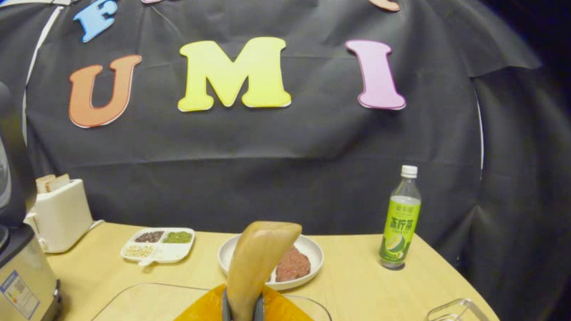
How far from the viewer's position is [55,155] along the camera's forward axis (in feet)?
1.667

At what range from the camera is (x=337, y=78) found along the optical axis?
0.669 metres

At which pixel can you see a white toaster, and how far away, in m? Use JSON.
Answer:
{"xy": [61, 211], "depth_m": 0.315}

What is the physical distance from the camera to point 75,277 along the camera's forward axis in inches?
8.97

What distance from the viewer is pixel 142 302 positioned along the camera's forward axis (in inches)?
8.84

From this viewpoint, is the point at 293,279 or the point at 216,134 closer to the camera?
the point at 293,279

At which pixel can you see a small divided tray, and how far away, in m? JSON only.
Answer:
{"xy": [160, 244], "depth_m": 0.405}

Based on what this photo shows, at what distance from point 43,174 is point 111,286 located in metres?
0.711

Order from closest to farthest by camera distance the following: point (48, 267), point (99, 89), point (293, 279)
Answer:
point (48, 267)
point (293, 279)
point (99, 89)

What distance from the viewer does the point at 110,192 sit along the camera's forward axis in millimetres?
578

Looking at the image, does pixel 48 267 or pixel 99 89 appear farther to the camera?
pixel 99 89

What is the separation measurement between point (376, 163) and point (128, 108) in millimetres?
802

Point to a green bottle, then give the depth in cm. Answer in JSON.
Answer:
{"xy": [399, 219], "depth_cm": 36.5}

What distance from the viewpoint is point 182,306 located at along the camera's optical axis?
238 mm

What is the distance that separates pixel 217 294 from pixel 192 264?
327mm

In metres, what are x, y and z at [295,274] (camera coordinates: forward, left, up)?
(0.338, -0.025, -0.212)

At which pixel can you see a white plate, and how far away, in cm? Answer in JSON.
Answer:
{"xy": [307, 251], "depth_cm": 42.4}

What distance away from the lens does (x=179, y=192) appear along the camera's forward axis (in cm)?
63.4

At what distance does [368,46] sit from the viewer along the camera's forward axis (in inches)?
25.76

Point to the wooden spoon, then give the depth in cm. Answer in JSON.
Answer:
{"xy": [257, 262], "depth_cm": 8.7}

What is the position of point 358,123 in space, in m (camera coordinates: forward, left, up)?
(0.672, -0.225, 0.134)

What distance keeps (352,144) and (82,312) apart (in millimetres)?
777
